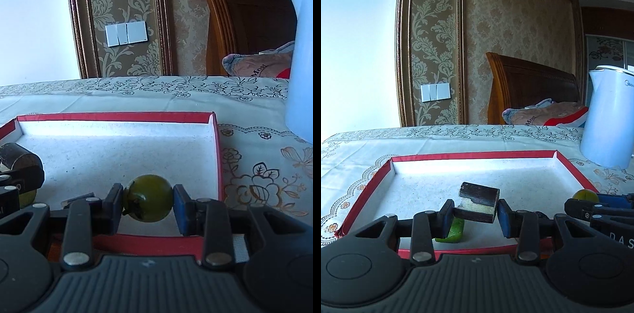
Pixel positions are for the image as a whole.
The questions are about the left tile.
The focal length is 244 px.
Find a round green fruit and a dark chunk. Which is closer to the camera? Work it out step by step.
Round green fruit: pixel (148, 198), depth ≈ 12.9 cm
Dark chunk: pixel (18, 156), depth ≈ 17.5 cm
Depths: 12.9 < 17.5
Closer: round green fruit
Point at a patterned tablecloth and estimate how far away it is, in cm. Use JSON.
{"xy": [301, 171], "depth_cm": 22.6}
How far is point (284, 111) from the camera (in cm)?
36.6
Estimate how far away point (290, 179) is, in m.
0.218
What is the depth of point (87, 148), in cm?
31.8
